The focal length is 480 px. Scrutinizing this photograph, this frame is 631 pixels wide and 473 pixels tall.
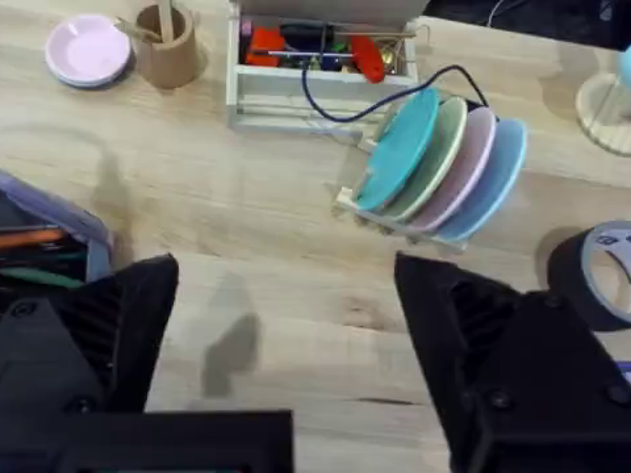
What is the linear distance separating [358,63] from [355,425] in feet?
1.08

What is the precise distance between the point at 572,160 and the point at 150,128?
0.43 meters

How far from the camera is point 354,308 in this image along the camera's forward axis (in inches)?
16.96

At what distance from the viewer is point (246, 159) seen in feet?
1.51

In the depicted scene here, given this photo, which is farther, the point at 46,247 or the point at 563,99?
the point at 563,99

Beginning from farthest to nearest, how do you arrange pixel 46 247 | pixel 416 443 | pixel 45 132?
1. pixel 45 132
2. pixel 416 443
3. pixel 46 247

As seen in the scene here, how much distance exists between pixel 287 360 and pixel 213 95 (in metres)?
0.27

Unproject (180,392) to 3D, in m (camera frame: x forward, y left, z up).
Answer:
(0.384, 0.109, -0.126)

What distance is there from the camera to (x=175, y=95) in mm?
469

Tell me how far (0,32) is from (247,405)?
436mm

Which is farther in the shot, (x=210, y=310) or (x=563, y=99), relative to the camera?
(x=563, y=99)

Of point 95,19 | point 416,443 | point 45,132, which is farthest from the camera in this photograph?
point 95,19

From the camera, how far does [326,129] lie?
47.5 cm

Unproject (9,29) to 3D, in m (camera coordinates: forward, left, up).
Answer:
(0.462, 0.308, 0.209)

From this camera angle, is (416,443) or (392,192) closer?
(392,192)

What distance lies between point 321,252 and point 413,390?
14.2 centimetres

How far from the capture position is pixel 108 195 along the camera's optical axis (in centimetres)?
42.5

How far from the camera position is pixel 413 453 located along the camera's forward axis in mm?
400

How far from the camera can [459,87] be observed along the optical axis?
527mm

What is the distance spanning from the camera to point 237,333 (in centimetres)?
40.6

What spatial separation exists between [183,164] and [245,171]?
0.192 feet

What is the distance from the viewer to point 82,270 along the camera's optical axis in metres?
0.38

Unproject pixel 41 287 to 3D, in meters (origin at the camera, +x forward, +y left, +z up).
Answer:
(0.367, 0.216, -0.040)
